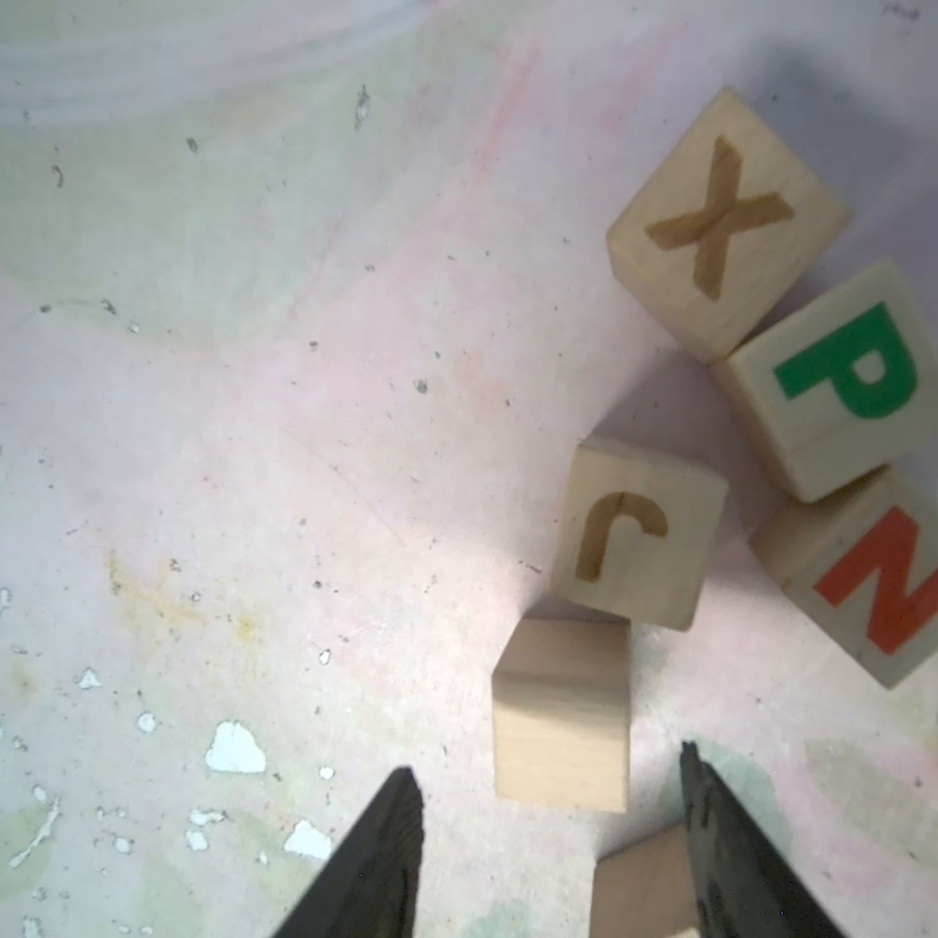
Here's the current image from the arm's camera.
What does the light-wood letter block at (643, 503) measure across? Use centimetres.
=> To fit around the light-wood letter block at (643, 503), the fingers should spread 2.9 cm.
